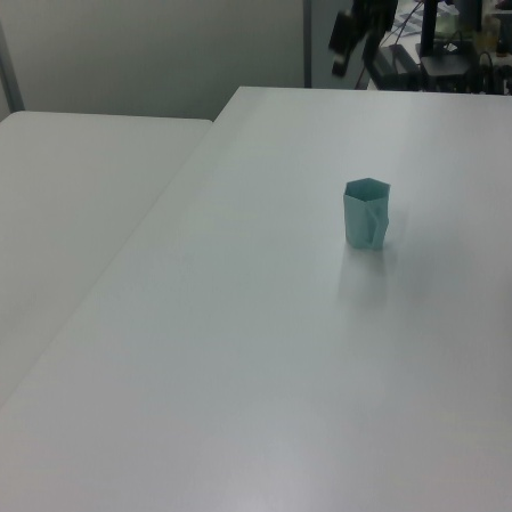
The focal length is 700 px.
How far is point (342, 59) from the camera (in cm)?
106.9
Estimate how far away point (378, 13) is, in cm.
106.4
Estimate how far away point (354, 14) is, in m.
1.01
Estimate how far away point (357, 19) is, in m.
1.04
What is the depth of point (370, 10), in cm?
104.6
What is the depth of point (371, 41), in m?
1.13
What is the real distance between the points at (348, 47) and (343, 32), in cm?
3.1
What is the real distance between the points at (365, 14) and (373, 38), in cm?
9.4
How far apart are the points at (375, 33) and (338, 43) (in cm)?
11.5
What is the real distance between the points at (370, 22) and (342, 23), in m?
0.05
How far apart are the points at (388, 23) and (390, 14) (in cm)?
1.6
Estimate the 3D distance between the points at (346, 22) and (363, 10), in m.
0.04
